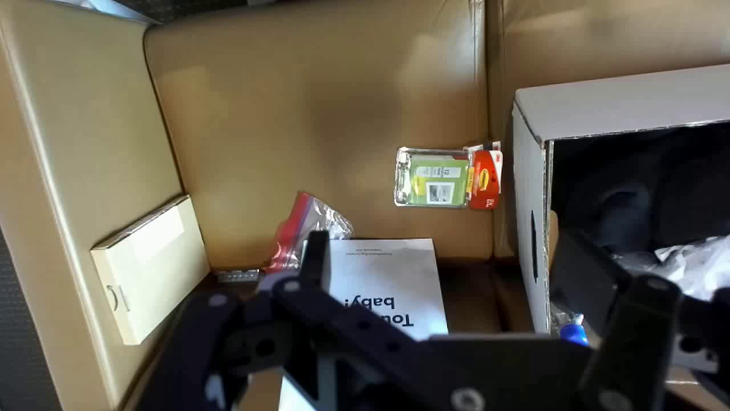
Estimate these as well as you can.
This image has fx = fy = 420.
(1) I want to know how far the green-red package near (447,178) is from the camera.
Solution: 26.9 inches.
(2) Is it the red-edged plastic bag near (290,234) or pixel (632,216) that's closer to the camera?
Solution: Pixel (632,216).
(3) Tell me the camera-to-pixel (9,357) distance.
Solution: 61.8 inches.
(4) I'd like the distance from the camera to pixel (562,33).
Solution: 24.5 inches.
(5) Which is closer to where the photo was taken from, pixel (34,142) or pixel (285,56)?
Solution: Pixel (34,142).
